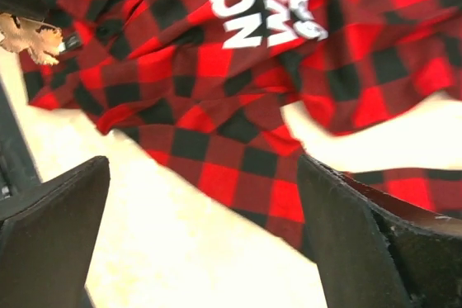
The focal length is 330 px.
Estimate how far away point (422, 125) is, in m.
0.351
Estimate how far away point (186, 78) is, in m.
0.345
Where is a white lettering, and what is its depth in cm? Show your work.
Position in the image: (248, 23)
Endpoints: (241, 17), (242, 47)
Size in pixels = sqrt((242 - 241)**2 + (47 - 17)**2) = 30 px
Physical size ~ 2.9 cm
Depth = focal length * physical size / size in pixels = 330 * 2.9 / 30 = 31.9 cm
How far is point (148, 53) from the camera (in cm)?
33.1
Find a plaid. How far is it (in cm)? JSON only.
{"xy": [157, 73], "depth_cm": 33.6}
